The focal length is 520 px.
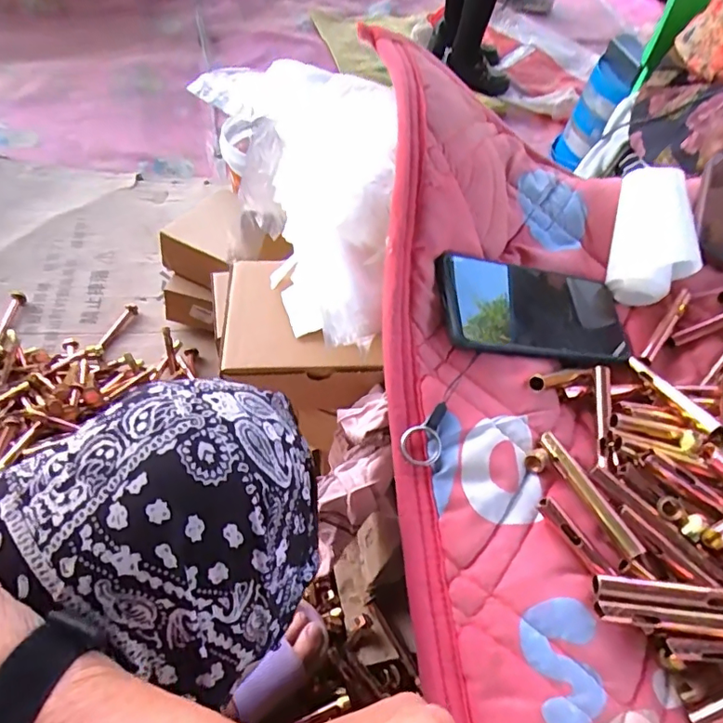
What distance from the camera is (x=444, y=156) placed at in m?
0.38

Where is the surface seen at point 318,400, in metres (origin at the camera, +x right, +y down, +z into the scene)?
(-0.040, 0.036, 0.490)

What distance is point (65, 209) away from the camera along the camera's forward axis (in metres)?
0.94

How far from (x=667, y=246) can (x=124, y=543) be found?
418mm

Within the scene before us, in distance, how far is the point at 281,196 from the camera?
0.38 meters

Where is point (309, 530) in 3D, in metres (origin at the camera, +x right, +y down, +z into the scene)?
(-0.029, 0.094, 0.293)

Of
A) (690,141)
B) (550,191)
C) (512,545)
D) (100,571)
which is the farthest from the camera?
(690,141)

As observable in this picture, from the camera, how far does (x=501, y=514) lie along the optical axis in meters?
0.31

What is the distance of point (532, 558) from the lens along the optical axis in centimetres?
29.5

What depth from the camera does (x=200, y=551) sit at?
9.22 inches

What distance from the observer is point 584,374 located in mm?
387

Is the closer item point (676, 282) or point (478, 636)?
point (478, 636)

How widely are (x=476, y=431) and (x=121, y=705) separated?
0.742 ft

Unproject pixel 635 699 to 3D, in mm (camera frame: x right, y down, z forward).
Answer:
(139, 172, 266)

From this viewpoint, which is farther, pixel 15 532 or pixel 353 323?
pixel 353 323

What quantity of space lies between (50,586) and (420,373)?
0.23 m

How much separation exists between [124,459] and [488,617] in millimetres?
202

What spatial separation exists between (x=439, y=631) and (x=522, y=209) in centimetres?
34.1

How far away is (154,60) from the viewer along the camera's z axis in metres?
1.15

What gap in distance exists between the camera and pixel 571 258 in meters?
0.43

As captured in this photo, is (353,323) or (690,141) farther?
(690,141)

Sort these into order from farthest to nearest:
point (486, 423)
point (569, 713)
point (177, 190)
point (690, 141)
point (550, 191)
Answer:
point (177, 190)
point (690, 141)
point (550, 191)
point (486, 423)
point (569, 713)

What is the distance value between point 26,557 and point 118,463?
0.185 ft
